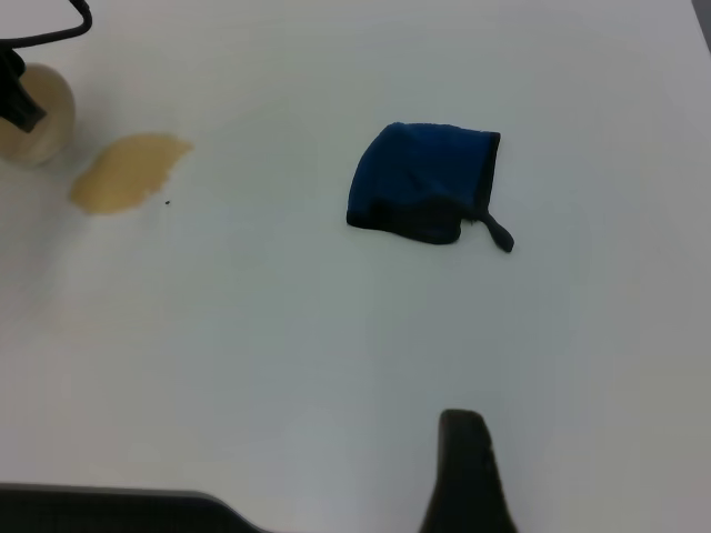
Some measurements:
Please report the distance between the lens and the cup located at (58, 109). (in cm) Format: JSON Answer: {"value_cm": 58.3}
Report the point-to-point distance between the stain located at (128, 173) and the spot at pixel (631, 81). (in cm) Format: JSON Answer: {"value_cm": 49.4}
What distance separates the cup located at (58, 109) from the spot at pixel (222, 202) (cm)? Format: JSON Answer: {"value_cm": 15.8}
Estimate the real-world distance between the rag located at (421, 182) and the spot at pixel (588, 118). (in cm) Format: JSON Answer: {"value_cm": 18.3}
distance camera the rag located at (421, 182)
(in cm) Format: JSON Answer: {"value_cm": 60.2}
